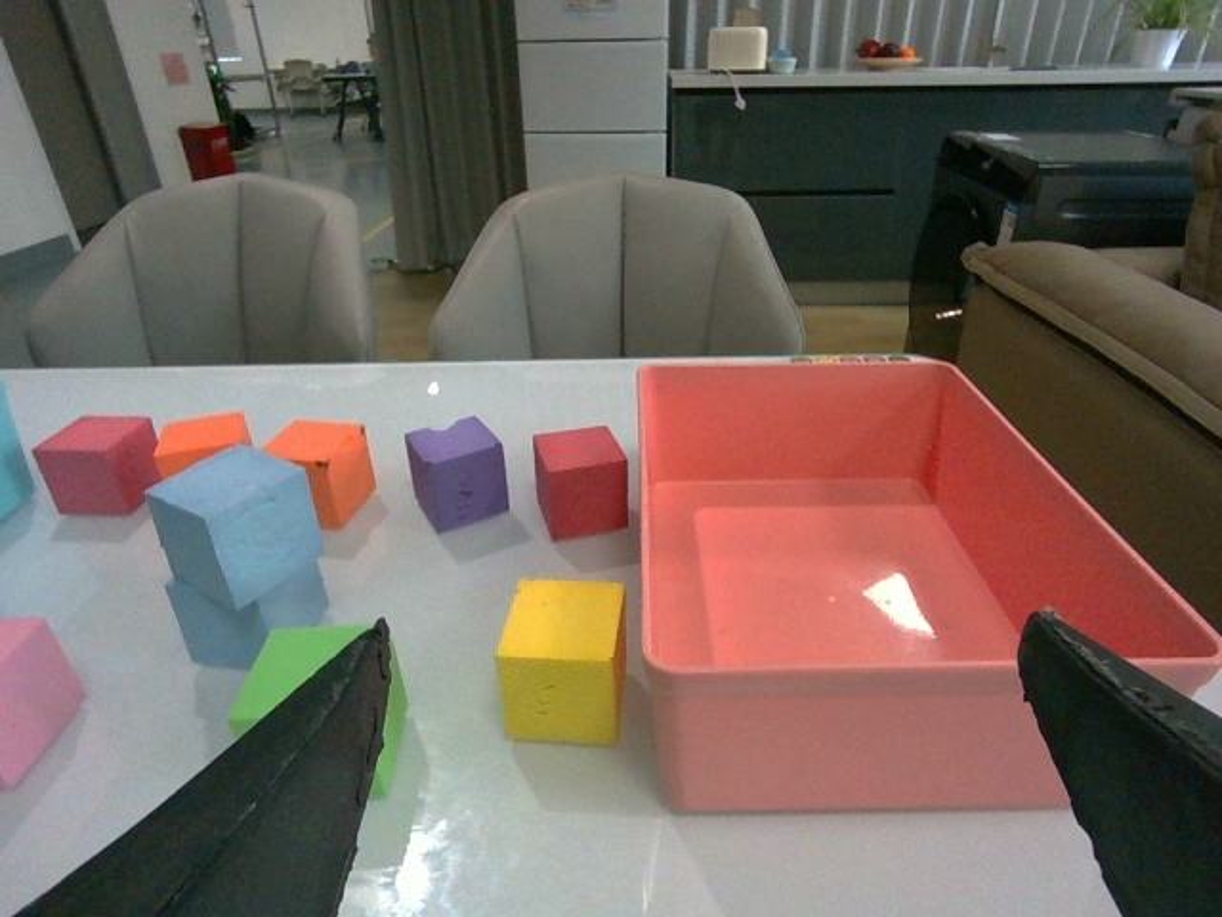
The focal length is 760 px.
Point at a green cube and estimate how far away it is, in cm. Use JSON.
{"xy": [294, 654], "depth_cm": 37.8}
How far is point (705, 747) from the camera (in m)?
0.336
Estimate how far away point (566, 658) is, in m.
0.377
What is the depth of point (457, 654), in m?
0.472
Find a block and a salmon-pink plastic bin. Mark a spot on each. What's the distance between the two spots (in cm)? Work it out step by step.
Block: at (562, 639), depth ~ 38.9 cm
Salmon-pink plastic bin: at (854, 533), depth ~ 56.6 cm
Offset in the image plane ~ 20.9 cm
Depth offset = 56.6 - 38.9 = 17.7 cm
Total distance = sqrt(offset in the image plane**2 + depth offset**2) = sqrt(20.9**2 + 17.7**2) = 27.4 cm
